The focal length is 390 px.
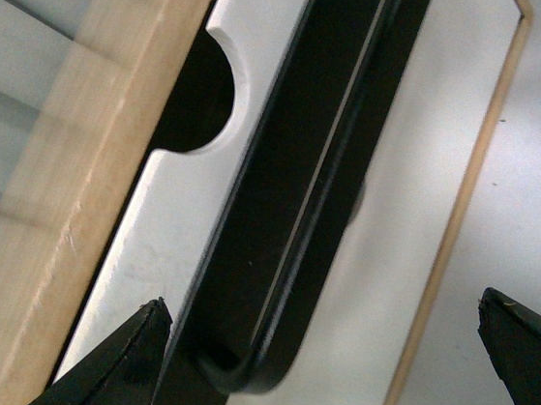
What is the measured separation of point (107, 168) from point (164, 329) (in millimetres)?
47

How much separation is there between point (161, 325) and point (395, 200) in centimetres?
13.3

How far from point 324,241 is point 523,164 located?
0.177 metres

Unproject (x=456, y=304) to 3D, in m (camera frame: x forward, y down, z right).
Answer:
(0.220, 0.060, 0.108)

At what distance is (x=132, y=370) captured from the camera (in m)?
0.080

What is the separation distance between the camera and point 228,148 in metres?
0.128

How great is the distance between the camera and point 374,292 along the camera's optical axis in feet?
0.625

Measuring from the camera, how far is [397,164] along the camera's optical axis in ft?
0.608

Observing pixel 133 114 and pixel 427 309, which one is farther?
pixel 427 309

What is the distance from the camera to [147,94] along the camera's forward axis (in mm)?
112

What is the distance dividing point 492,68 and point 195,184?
20.1 centimetres

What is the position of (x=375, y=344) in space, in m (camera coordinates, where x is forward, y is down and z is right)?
(0.199, 0.075, 0.055)

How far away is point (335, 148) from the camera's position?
0.360ft

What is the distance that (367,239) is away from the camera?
180 mm

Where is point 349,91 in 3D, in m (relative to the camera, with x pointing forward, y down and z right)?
(0.114, -0.033, 0.023)

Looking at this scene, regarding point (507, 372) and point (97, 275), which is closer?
point (507, 372)

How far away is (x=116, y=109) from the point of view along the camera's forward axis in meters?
0.110

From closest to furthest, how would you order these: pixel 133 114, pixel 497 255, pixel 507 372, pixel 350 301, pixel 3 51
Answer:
pixel 507 372 < pixel 133 114 < pixel 350 301 < pixel 497 255 < pixel 3 51

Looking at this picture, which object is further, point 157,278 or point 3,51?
point 3,51

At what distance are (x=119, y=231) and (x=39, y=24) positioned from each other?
31.4cm

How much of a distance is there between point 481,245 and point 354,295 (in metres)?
0.094

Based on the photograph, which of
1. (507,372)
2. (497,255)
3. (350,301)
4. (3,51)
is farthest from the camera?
(3,51)

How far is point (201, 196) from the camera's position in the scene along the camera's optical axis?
12.5 cm
